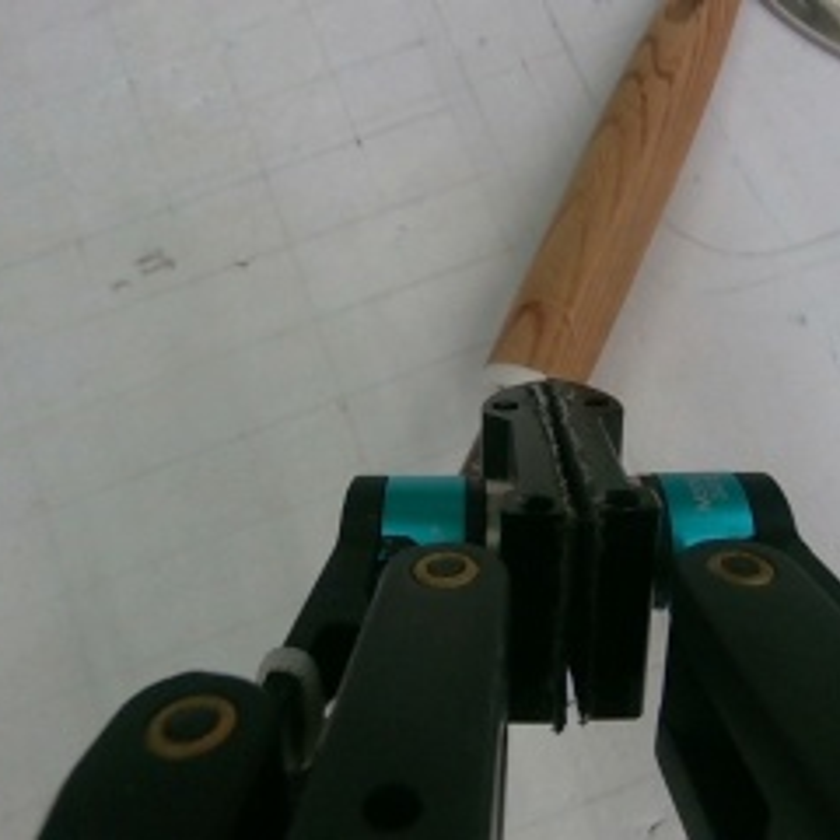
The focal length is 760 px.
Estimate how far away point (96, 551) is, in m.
0.16
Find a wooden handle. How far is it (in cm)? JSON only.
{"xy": [617, 194], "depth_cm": 15.2}
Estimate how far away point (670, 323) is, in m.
0.17
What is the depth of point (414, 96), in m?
0.18
